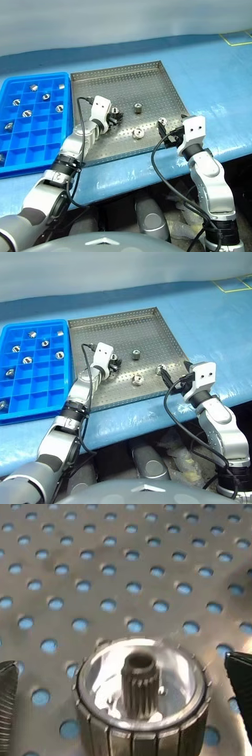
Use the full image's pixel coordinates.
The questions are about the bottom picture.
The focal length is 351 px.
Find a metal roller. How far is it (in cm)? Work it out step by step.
Location: (141, 712)
Edges: (78, 712), (206, 712)
Apparent size = 206 - 78 = 128 px
True size ≈ 3.3 cm
Depth = focal length × true size / apparent size = 351 × 3.3 / 128 = 9.0 cm
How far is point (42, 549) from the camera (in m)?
0.17
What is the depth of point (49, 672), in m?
0.12
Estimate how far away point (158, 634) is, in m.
0.13
